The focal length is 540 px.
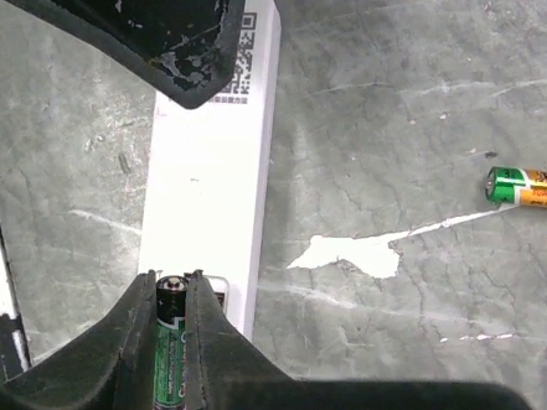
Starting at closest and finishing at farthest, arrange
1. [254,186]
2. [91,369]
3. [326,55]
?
[91,369]
[254,186]
[326,55]

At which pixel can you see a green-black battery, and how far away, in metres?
[171,342], 0.149 metres

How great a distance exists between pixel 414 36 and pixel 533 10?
1.35 inches

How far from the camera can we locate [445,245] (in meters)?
0.174

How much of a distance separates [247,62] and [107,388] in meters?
0.117

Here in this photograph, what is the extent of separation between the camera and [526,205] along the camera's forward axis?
0.167m

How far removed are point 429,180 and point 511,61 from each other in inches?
1.69

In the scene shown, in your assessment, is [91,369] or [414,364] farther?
[414,364]

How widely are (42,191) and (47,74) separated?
0.044 meters

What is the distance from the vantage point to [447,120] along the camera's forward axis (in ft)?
0.579

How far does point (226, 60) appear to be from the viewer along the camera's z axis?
0.356 feet

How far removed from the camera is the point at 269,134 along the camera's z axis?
7.00 inches

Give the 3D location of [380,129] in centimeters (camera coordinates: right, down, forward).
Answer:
(3.3, -2.4, 17.9)

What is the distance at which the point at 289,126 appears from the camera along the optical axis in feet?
0.599

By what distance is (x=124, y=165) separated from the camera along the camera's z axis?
189 millimetres

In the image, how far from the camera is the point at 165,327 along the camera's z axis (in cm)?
14.5

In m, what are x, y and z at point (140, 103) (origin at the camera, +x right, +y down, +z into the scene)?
(-0.048, -0.037, 0.189)
